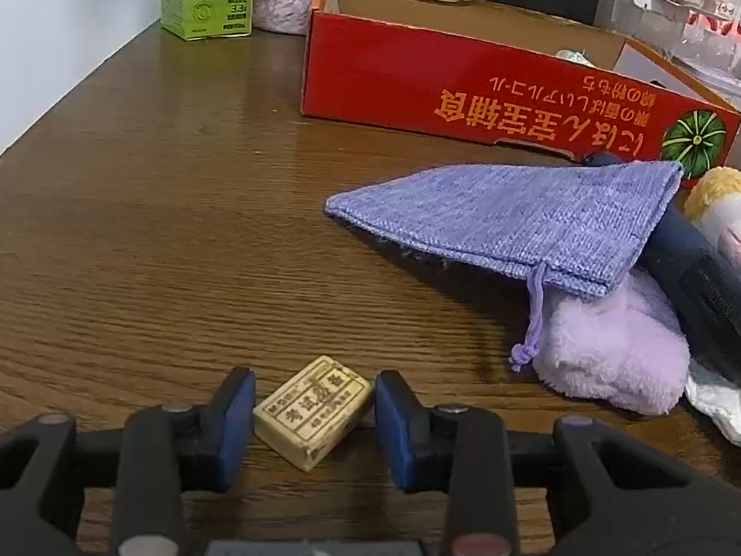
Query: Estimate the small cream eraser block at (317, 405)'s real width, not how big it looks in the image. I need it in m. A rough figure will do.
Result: 0.02 meters
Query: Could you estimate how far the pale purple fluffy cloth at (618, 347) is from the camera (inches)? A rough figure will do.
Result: 7 inches
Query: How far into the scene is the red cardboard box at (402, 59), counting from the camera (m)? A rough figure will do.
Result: 0.34 meters
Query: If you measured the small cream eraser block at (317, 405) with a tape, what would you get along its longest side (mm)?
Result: 32 millimeters
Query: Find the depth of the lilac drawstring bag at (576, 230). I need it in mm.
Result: 193 millimeters
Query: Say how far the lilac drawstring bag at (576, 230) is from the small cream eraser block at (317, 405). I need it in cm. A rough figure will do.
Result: 11 centimeters
